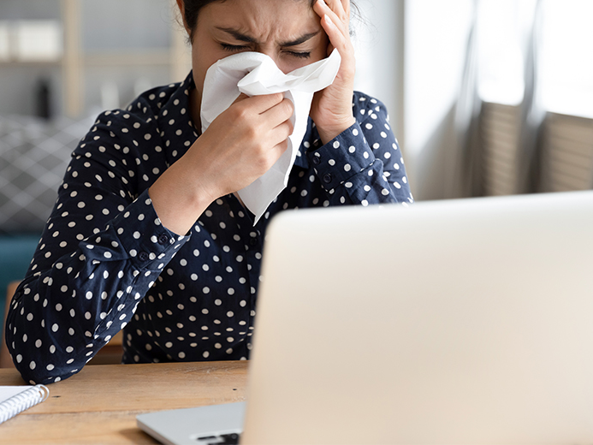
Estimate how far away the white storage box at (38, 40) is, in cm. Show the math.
Endpoints: (14, 40), (62, 40)
Real size ≈ 30.2 cm
Apparent size = 62 − 14 = 48 px
Focal length ≈ 740 px
Distance from the camera = focal length × real size / apparent size = 740 × 30.2 / 48 = 465.6 cm
